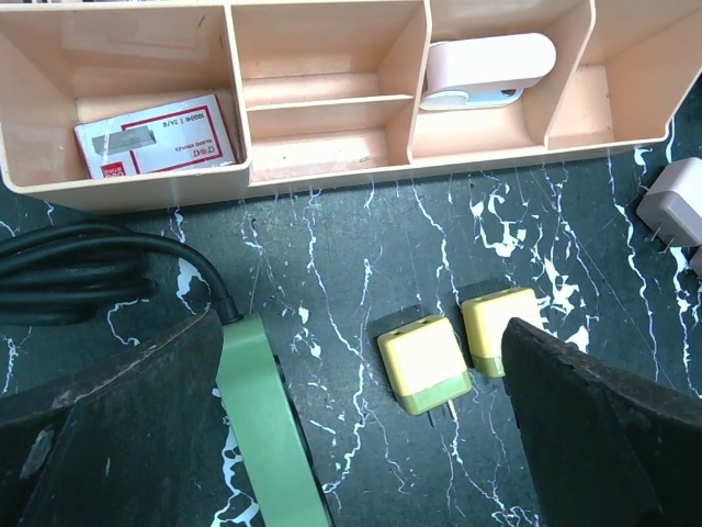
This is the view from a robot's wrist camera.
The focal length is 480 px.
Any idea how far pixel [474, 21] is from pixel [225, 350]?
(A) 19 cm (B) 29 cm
(A) 19 cm
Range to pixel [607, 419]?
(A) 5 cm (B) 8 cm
(B) 8 cm
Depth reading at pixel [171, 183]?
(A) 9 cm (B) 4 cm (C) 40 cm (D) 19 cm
(D) 19 cm
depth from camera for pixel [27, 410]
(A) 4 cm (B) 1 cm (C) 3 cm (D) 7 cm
(D) 7 cm
